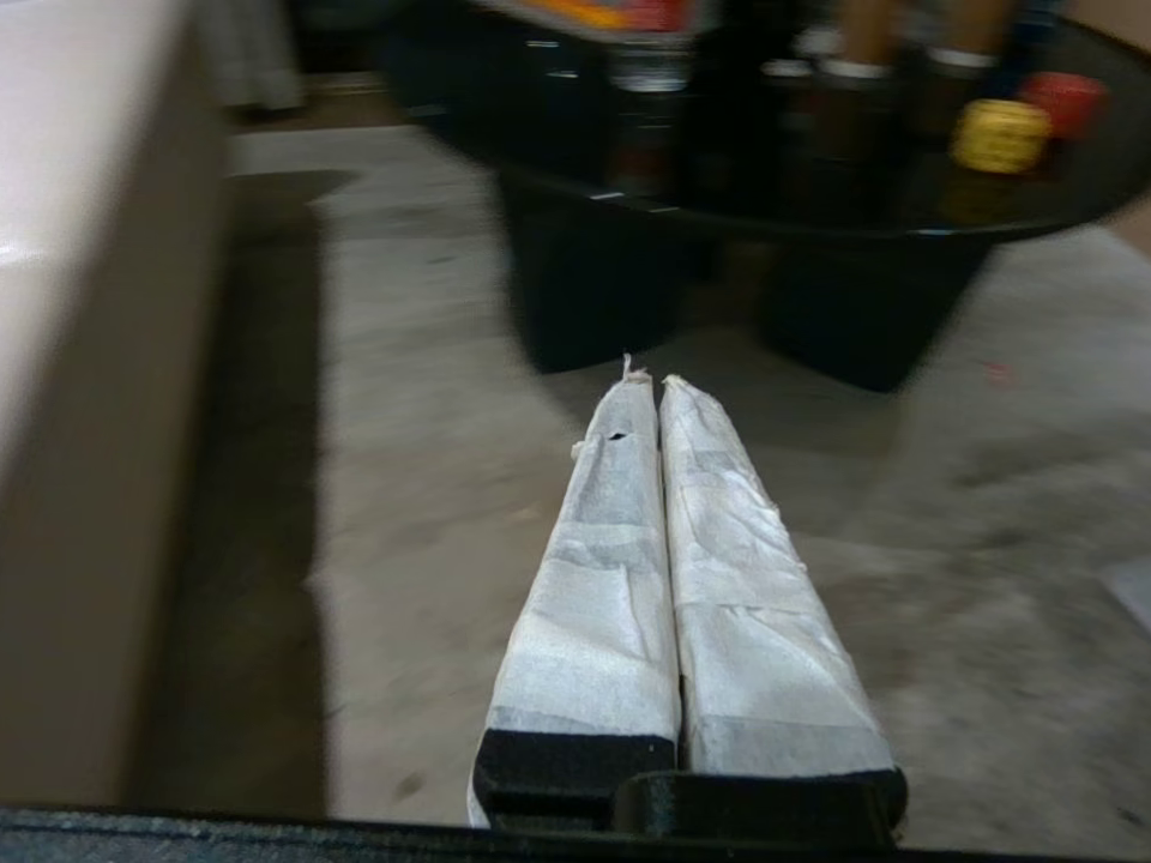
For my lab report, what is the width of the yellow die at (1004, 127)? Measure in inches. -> About 3 in, judging by the image.
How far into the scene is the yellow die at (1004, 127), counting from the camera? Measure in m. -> Approximately 0.69 m.
